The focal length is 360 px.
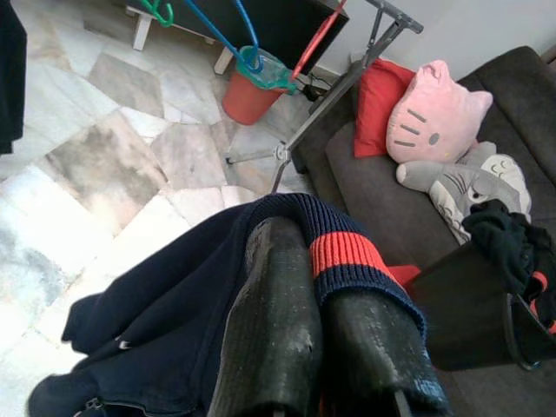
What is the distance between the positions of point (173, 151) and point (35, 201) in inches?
19.10

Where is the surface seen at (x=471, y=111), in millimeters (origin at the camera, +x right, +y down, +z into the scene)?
(658, -334, 1213)

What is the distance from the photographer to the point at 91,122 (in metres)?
1.17

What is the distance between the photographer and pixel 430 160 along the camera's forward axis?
120.9cm

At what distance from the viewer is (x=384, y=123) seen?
125.6 cm

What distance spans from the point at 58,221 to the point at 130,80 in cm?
68.2

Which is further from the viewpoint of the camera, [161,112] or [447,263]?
[161,112]

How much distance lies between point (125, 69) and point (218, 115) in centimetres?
40.4

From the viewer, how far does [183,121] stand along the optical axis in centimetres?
140.7

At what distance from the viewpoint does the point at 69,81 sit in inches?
47.37

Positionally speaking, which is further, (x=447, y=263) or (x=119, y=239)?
(x=119, y=239)

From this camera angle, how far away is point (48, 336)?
2.626 feet

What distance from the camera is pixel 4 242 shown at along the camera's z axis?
2.787ft

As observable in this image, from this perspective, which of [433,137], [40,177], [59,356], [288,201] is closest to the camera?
[288,201]

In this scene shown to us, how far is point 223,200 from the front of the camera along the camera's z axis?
1.31m

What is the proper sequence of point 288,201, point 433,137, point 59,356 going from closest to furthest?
point 288,201 → point 59,356 → point 433,137

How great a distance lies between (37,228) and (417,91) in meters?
1.20

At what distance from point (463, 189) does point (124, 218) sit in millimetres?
1092

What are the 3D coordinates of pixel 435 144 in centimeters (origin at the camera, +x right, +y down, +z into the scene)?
(52.1, -21.3, 118.5)

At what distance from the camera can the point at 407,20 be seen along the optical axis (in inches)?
32.91

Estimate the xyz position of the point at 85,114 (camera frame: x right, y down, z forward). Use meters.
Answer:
(-0.658, -0.313, 1.169)

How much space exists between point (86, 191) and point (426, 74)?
1133 mm
